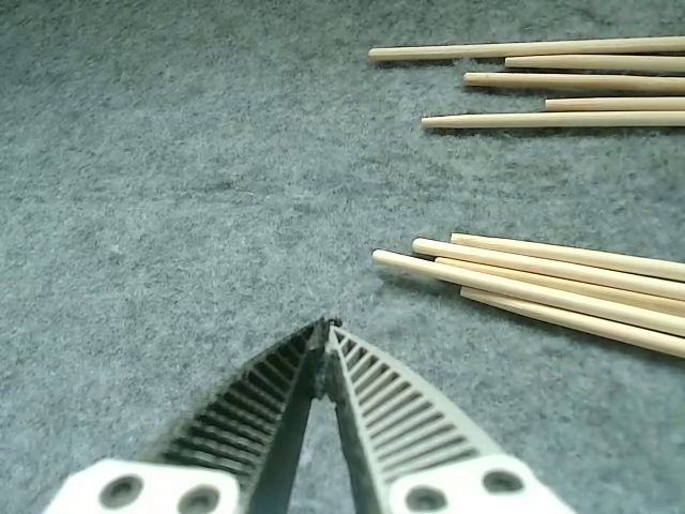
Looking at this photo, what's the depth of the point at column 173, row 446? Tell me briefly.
The point at column 173, row 446 sits about 3.3in away.
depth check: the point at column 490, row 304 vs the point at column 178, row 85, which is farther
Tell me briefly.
The point at column 178, row 85 is the farther one.
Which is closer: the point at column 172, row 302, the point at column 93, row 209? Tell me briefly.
Going with the point at column 172, row 302.
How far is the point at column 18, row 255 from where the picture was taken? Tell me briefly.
Around 9.3in.
